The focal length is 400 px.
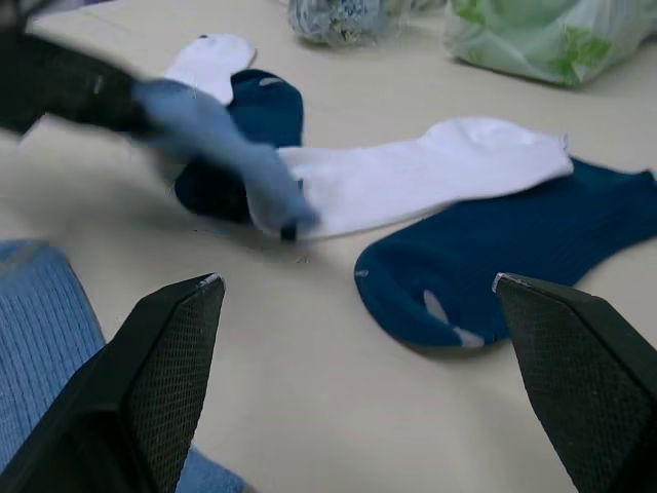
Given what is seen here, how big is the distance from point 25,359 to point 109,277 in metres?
0.052

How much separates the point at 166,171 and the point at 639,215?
29.1cm

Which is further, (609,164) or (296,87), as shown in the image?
(296,87)

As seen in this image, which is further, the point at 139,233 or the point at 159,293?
the point at 139,233

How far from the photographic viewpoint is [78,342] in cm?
17.1

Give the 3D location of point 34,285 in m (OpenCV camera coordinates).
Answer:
(-0.144, 0.019, 0.197)

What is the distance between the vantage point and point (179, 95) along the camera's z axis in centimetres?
17.9

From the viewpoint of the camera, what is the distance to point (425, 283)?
0.189m

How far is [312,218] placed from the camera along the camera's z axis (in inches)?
8.83

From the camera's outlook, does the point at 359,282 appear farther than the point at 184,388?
Yes

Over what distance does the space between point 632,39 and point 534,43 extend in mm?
100

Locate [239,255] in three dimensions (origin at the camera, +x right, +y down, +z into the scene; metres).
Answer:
(-0.046, 0.005, 0.214)

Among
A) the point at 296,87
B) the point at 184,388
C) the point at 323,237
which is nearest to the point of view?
the point at 184,388

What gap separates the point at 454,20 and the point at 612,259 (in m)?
0.306

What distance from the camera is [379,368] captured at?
166 mm

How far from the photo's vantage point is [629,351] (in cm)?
6.3

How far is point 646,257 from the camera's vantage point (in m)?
0.209

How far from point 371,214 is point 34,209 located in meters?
0.206

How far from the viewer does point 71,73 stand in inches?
6.56

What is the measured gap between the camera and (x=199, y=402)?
0.274 ft

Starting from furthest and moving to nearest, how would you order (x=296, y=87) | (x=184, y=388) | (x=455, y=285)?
(x=296, y=87)
(x=455, y=285)
(x=184, y=388)

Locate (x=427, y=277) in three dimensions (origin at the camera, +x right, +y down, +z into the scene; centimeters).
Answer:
(4.8, 1.5, 19.2)
